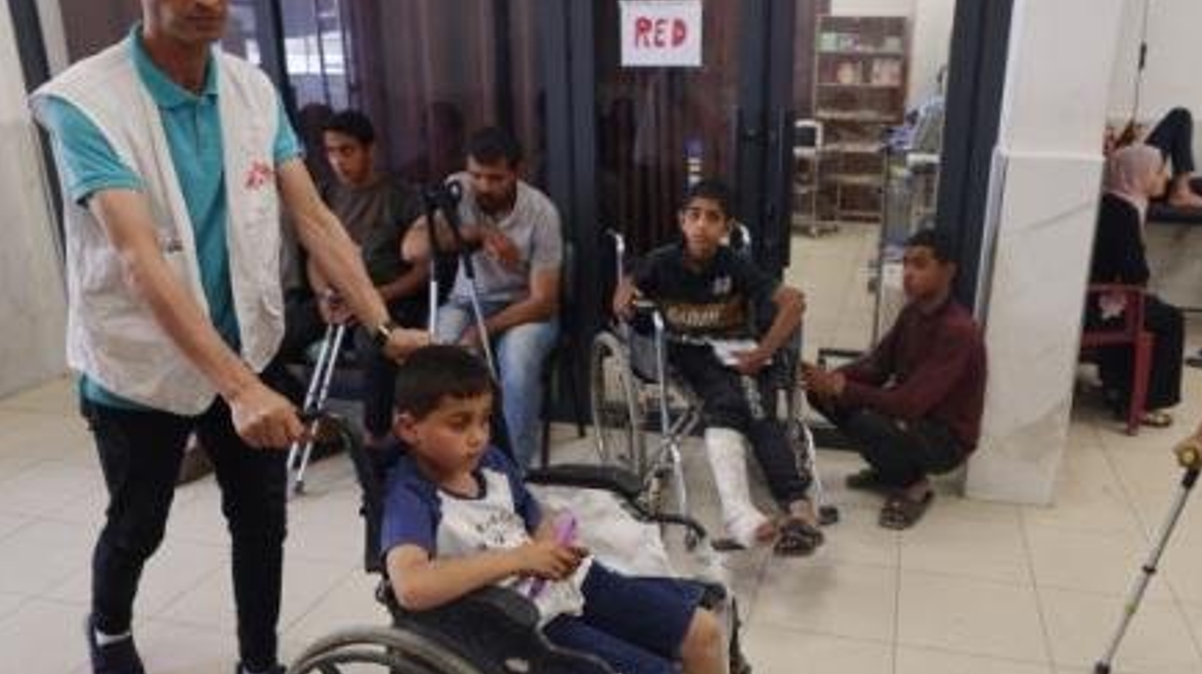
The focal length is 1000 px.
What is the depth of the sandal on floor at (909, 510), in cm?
302.3
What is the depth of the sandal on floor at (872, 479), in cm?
326.9
